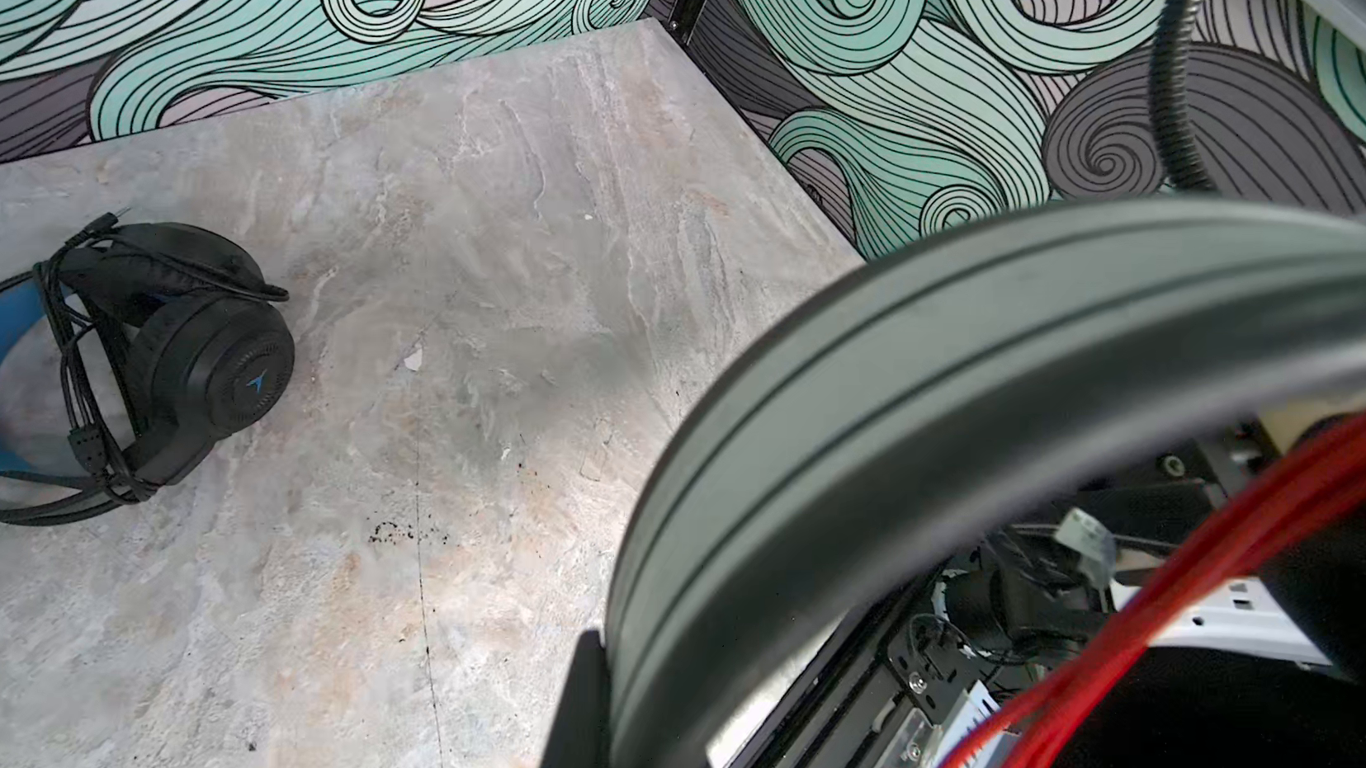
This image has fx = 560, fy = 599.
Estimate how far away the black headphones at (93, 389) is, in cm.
39.1
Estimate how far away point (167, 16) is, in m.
0.484
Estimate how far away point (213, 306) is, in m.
0.372
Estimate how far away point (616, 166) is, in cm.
68.0
